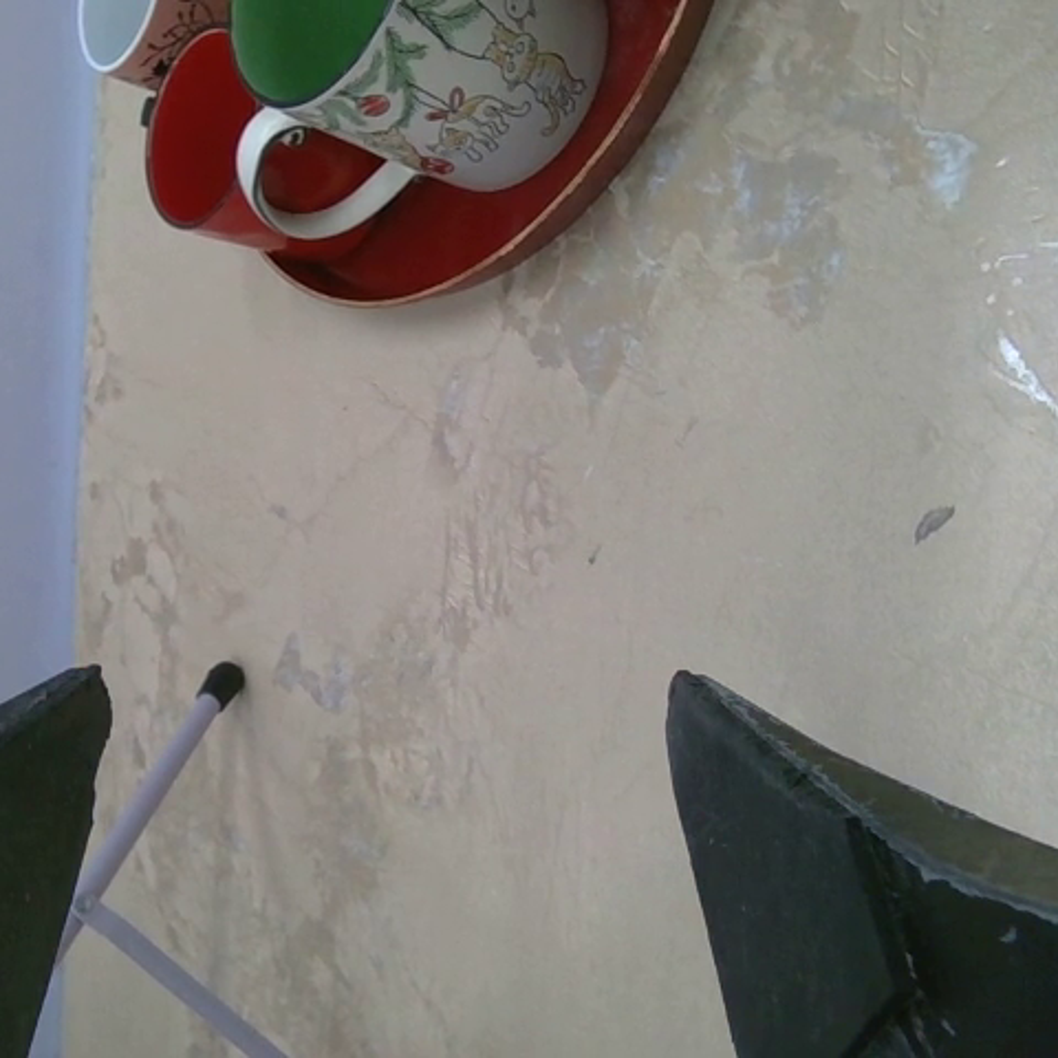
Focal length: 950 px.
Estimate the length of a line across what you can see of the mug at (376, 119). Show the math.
True size ~ 12.8 cm
Edges: (254, 119), (580, 119)
Apparent size = 580 - 254 = 326 px
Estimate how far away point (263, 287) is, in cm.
52.9
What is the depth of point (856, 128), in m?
0.31
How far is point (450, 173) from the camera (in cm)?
38.6
